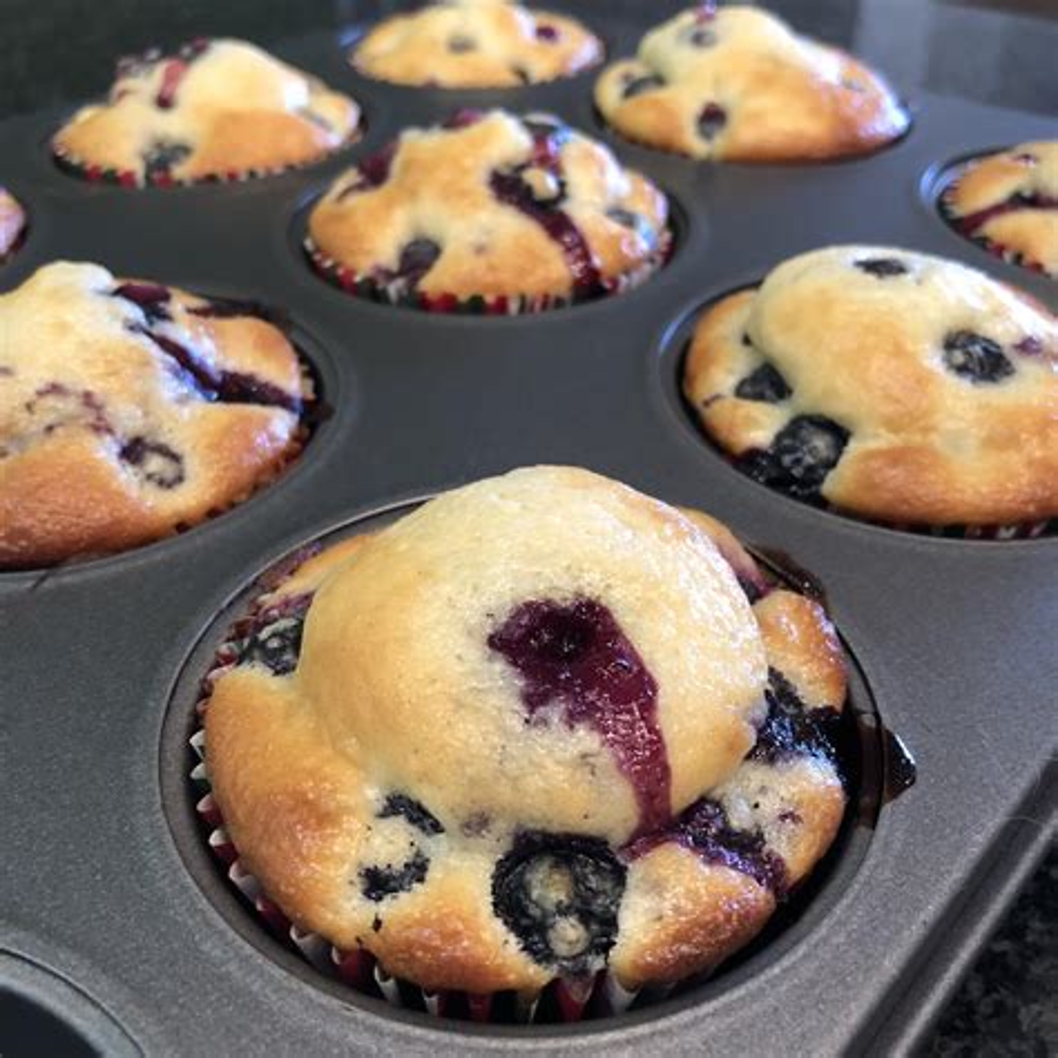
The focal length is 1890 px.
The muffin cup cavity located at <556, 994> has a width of 0.067 metres.
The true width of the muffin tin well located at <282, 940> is 0.072 metres.
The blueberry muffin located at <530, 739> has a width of 0.062 metres.
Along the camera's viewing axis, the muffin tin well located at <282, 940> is 0.185 metres out.
